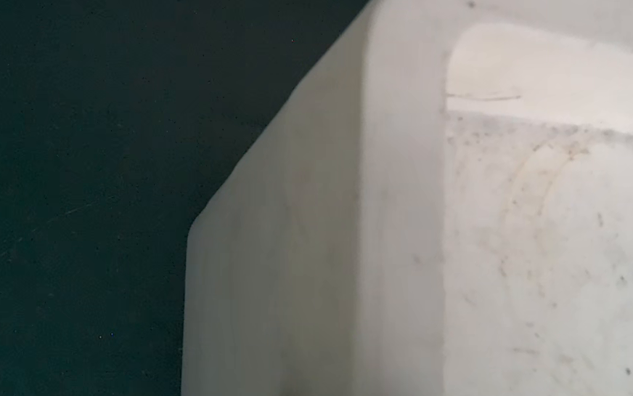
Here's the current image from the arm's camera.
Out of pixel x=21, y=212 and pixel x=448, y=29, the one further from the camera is pixel x=21, y=212.
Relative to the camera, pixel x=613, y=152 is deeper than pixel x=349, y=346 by 2.4 inches.
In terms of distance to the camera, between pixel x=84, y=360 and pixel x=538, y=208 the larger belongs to pixel x=84, y=360.
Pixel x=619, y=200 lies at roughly 5.2 inches from the camera.
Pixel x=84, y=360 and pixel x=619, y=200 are 11.3 inches apart.
